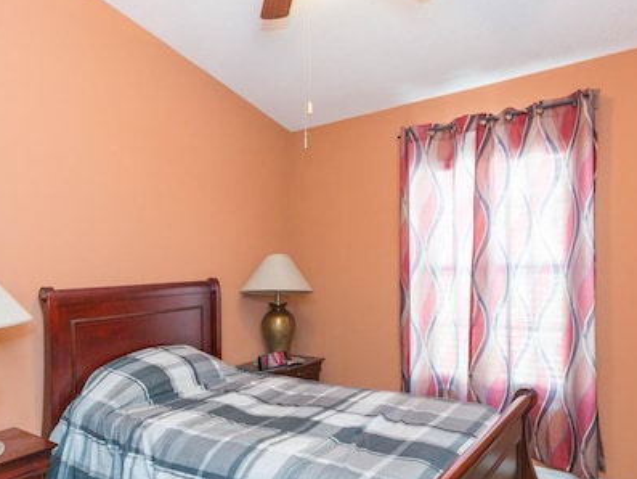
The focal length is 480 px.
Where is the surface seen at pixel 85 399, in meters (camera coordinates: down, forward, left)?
(0.79, 2.35, 1.14)

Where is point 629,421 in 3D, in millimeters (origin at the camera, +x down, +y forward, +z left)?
(1042, 2677, -1777)

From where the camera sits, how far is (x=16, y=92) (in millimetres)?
2461

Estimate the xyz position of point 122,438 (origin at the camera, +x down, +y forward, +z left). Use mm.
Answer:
(848, 2029, 834)

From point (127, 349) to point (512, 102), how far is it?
2804mm

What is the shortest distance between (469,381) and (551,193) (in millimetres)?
1296

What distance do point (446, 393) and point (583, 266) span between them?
1.21 m

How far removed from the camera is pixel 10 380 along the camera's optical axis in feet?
7.69

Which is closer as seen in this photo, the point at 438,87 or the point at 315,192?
the point at 438,87

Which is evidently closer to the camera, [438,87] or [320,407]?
[320,407]

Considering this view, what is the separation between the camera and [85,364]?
2.56m

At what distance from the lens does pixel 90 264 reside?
2.72 meters

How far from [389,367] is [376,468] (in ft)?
6.93

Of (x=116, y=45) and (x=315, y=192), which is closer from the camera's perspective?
(x=116, y=45)

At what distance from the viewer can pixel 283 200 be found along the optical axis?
4164mm

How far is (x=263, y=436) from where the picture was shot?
186 cm

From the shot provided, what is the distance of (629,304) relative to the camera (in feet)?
8.90

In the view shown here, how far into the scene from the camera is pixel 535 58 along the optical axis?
2.94m

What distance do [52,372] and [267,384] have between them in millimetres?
1093

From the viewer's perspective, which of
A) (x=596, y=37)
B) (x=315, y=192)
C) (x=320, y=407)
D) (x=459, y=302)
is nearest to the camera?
(x=320, y=407)

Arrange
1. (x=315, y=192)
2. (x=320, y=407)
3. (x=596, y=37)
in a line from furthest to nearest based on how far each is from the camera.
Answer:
(x=315, y=192)
(x=596, y=37)
(x=320, y=407)

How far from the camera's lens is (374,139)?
3.74m

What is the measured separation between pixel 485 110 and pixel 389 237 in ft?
3.57
